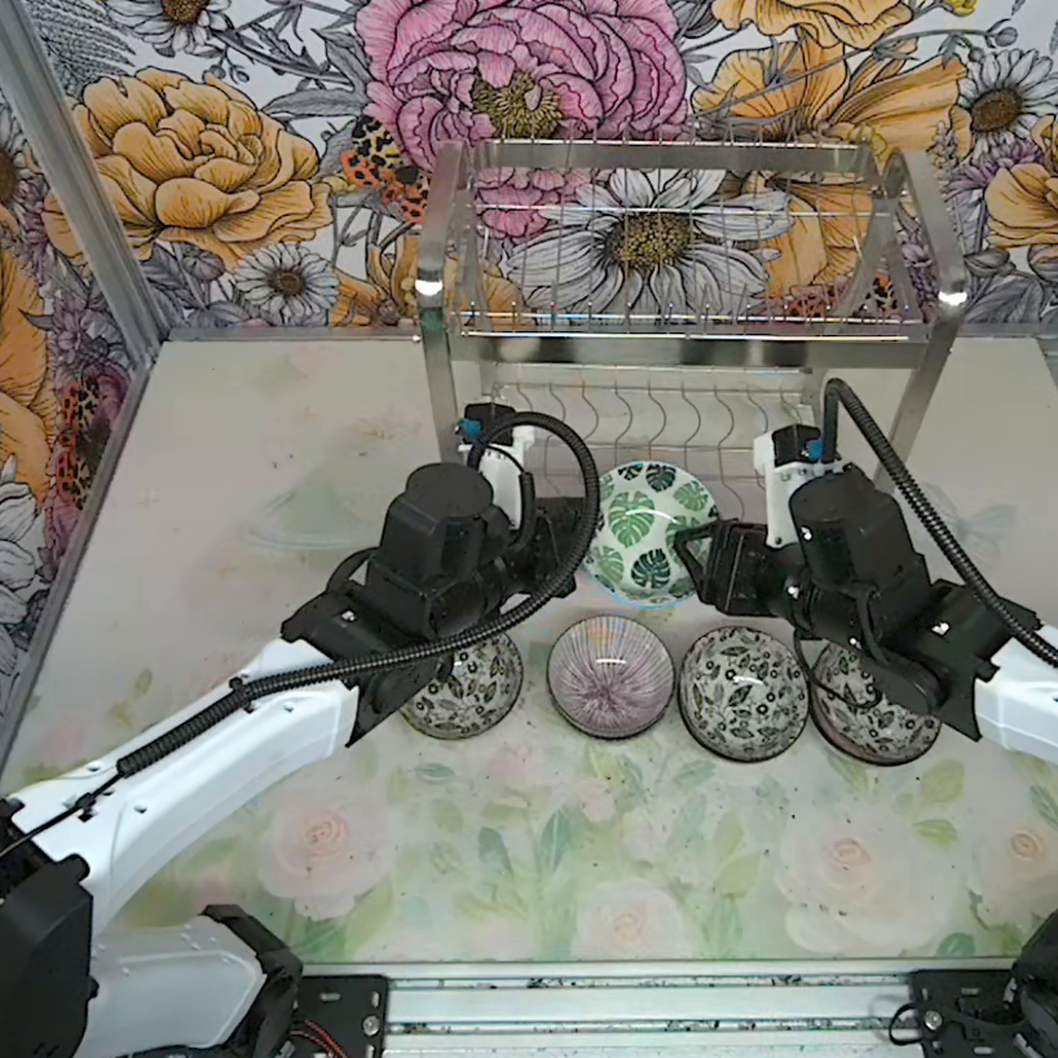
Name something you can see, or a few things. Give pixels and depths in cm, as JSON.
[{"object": "purple striped bowl", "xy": [609, 677], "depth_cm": 91.3}]
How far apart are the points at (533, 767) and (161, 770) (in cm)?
46.1
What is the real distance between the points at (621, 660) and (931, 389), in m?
0.37
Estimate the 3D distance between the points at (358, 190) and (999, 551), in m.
0.80
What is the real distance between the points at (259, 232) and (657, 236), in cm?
46.5
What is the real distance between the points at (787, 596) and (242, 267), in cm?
79.9
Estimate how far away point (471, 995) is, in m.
0.78
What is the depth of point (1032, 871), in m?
0.83
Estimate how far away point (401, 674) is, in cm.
59.6
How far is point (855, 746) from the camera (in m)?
0.87
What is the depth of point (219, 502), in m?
1.06
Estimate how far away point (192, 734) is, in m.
0.50
